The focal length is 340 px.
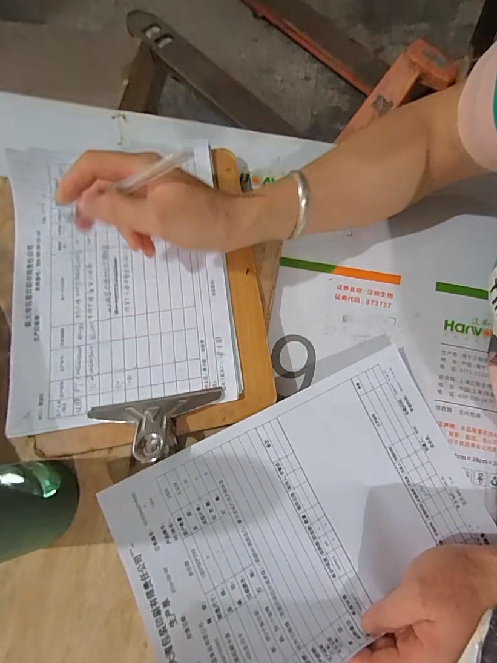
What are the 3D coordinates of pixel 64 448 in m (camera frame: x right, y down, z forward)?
(-0.159, 0.110, 0.316)

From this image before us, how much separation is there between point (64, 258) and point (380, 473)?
0.380m

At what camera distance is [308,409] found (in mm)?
298

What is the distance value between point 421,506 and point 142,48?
213.2 cm

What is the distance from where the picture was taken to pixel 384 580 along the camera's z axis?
0.251 metres

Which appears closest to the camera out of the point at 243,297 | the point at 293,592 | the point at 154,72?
the point at 293,592

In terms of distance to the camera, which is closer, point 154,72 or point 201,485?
point 201,485

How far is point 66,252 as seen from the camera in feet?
1.285

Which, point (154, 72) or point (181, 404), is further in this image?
point (154, 72)

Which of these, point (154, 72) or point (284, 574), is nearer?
point (284, 574)

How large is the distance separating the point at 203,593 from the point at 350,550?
0.408 ft

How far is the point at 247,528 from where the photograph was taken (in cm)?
27.0

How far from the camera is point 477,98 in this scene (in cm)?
23.1

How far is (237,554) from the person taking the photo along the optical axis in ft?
0.859

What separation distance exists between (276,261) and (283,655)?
1.114 ft

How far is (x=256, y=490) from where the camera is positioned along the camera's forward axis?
282 millimetres

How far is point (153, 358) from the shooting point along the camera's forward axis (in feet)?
1.094

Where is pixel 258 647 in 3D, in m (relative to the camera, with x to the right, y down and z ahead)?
(0.008, 0.236, 0.221)

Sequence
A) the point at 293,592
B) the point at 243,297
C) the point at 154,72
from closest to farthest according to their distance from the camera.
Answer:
the point at 293,592 → the point at 243,297 → the point at 154,72

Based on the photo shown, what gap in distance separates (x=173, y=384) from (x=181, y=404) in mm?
22

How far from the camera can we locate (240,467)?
11.34 inches

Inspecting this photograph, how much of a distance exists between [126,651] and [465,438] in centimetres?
34.4

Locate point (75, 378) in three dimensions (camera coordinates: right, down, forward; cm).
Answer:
(-15.5, 5.1, 33.7)
